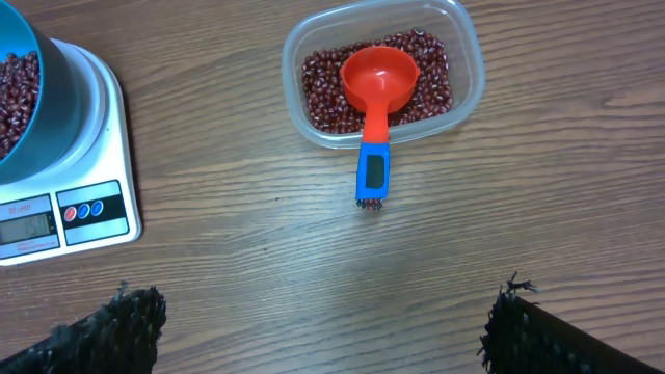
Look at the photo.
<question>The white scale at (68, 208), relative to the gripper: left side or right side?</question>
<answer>Left</answer>
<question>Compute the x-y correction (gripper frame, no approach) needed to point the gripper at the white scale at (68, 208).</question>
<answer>10.3 in to the left, 3.5 in down</answer>
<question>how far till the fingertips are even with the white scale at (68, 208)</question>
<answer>8.7 in</answer>
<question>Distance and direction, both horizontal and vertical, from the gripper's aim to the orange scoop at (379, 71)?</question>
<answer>1.8 in to the right, 1.5 in up</answer>
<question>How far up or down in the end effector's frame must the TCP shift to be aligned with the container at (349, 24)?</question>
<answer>3.0 in up</answer>
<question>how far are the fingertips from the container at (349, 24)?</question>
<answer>10.4 in</answer>
